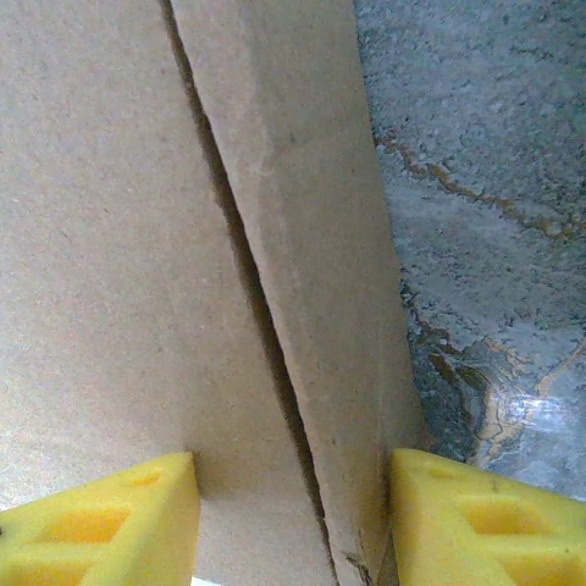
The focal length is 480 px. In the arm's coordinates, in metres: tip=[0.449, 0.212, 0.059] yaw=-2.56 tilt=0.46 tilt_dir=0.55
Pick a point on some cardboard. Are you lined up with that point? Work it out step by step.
Cardboard: pixel (137, 280)
Where the gripper would land: (295, 474)
Gap right in the image ~ -0.029 m
Gap up in the image ~ 0.037 m
Image right, in the arm's axes = (cos(yaw), sin(yaw)) = (cos(-2.56), sin(-2.56)) = (-0.836, -0.549)
Image up, in the arm's axes = (-sin(yaw), cos(yaw)) = (0.549, -0.836)
Move = gap right * image right + gap up * image up = -0.029 * (-0.836, -0.549) + 0.037 * (0.549, -0.836) = (0.045, -0.015) m
New position = tip + move = (0.449, 0.212) + (0.045, -0.015) = (0.494, 0.197) m
Distance to move = sqrt(0.045**2 + (-0.015)**2) = 0.047 m
Lined up (within 0.02 m)? 0.047 >= 0.02, so no
